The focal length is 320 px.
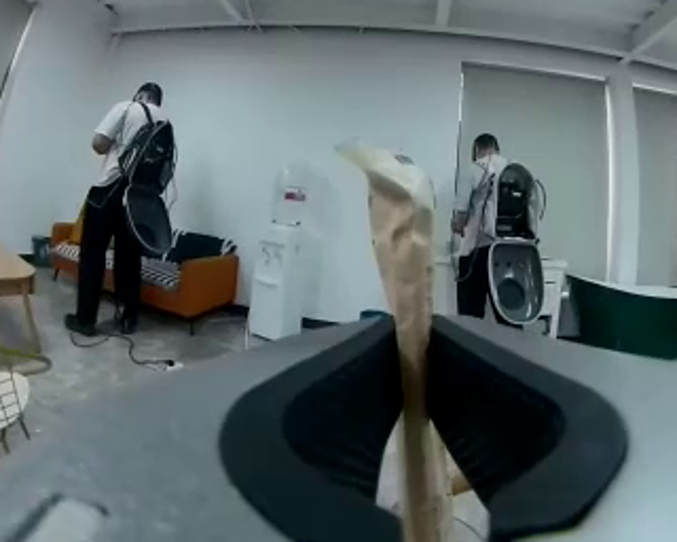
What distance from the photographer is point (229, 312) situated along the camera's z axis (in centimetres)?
302.3

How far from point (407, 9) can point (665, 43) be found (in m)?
2.688

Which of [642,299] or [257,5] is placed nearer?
[642,299]

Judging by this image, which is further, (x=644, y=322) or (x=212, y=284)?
(x=212, y=284)

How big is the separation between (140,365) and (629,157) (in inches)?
161.52

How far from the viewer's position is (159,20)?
2.721 metres

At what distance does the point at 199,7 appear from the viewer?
2.584m

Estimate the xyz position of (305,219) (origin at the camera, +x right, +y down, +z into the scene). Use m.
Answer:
(-0.275, -0.414, 2.654)

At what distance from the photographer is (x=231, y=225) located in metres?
2.944

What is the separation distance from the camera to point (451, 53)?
2.315m

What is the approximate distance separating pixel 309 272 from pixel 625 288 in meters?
2.502

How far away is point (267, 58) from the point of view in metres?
2.665

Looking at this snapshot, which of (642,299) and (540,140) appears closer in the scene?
(642,299)

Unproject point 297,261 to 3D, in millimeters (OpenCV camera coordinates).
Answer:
(-317, -68, 2550)

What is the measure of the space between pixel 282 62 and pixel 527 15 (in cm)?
239.5

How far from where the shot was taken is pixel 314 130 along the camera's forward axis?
2.668 meters

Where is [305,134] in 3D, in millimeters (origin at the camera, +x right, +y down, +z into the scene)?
(-327, -1182, 2688)

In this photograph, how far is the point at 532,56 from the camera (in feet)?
7.094

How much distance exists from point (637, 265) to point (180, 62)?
5.106 meters

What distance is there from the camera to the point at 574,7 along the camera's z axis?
5.087 ft

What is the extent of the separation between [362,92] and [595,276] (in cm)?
276.9
